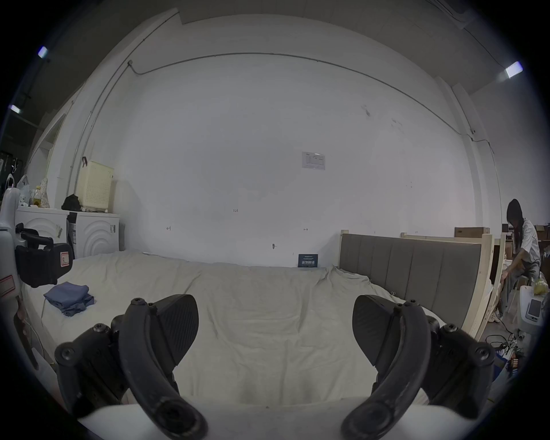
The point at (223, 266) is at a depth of 1.16 m.
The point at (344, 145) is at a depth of 1.45 m.
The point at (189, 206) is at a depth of 1.32 m.
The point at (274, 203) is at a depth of 1.37 m.
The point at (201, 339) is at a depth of 0.36 m.
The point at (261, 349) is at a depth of 0.36 m.
